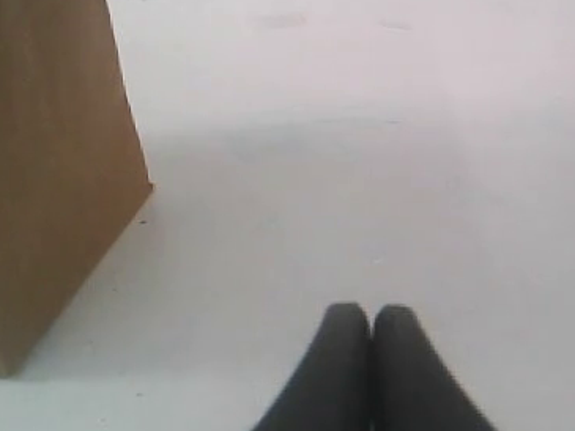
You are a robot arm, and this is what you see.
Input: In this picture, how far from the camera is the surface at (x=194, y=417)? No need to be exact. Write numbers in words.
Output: thirty-two centimetres
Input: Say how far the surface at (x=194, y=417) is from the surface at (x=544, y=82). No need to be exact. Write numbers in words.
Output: thirty-three centimetres
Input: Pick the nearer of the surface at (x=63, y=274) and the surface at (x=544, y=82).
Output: the surface at (x=63, y=274)
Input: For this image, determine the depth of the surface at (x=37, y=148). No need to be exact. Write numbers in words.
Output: thirty-four centimetres
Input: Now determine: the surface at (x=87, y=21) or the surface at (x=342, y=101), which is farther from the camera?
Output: the surface at (x=342, y=101)
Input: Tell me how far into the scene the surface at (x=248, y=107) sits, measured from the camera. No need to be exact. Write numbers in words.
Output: fifty-three centimetres
